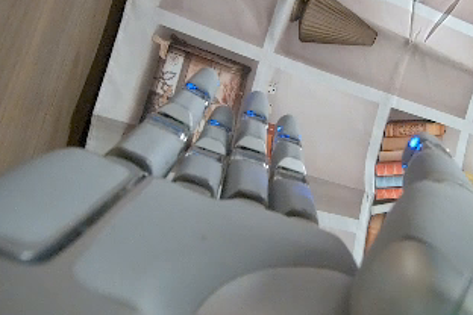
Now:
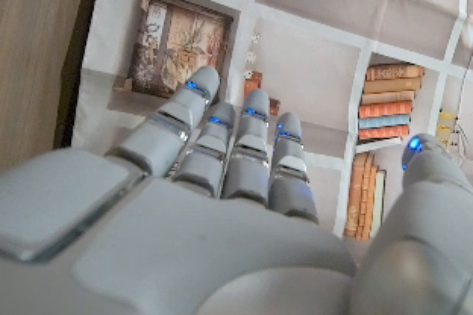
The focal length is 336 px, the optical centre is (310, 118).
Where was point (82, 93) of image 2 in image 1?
[91, 139]
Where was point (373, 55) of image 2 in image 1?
[393, 110]
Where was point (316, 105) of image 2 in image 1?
[331, 161]
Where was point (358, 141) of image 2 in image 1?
[374, 201]
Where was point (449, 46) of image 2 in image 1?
[471, 104]
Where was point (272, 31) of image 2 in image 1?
[289, 82]
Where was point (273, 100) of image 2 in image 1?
hidden
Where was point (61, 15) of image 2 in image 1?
[77, 61]
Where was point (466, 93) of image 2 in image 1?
out of view
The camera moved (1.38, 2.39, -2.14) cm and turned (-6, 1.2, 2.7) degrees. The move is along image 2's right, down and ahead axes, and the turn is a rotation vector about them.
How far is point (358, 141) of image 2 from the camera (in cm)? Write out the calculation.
In image 1: (374, 201)
Lens distortion: small, but non-square pixels can throw off triangulation
Depth ≈ 54.3 cm
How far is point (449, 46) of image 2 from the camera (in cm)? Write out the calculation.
In image 1: (471, 104)
Lens distortion: small, but non-square pixels can throw off triangulation
Depth ≈ 58.7 cm
